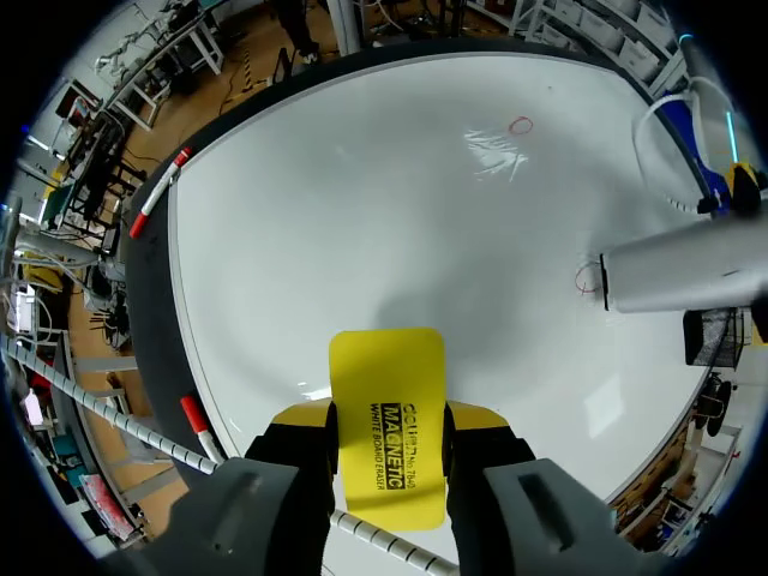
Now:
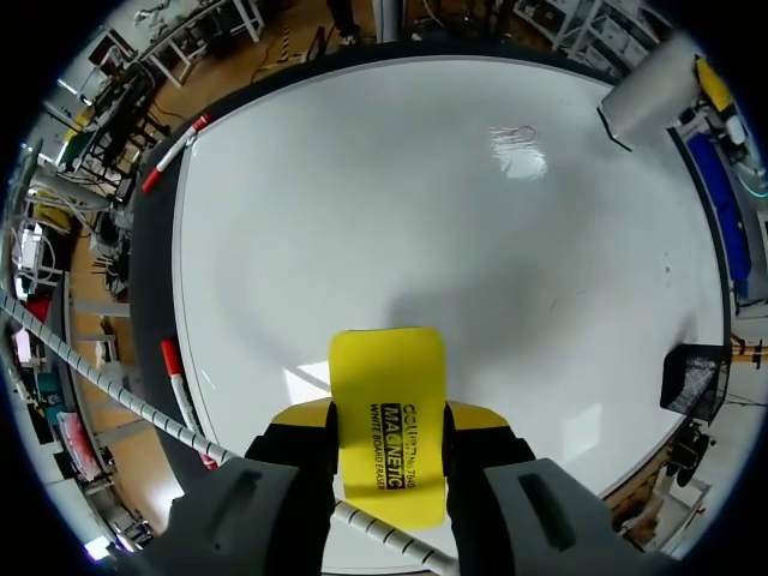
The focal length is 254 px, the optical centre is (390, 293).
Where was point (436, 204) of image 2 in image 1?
[430, 208]
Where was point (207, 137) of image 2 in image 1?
[189, 172]
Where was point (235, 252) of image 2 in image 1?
[238, 284]
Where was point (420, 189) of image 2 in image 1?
[412, 195]
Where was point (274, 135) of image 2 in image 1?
[257, 161]
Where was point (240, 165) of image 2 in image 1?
[228, 196]
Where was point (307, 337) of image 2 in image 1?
hidden
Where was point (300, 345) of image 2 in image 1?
hidden
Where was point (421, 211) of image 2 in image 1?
[417, 217]
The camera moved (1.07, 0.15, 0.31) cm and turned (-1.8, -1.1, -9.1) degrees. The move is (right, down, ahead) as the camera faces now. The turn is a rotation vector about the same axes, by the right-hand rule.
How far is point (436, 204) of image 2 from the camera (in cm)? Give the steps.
In image 1: (430, 208)
Lens distortion: small
With the camera's turn undone = (430, 208) rotated by (1.8, 1.1, 9.1) degrees = (449, 207)
Shift in x = 449 - 436 = 13 px
Pixels from centre = 449 - 390 = 59 px
Depth = (focal length × move right - pixels from centre × move ahead) / shift = (254 × 1.07 - 59 × 0.31) / 13 = (271.78 - 18.29) / 13 = 253.49 / 13 = 19.5 cm
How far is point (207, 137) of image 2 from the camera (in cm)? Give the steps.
In image 1: (189, 172)
Lens distortion: too large to triangulate
Depth by eye ≈ 21.4 cm
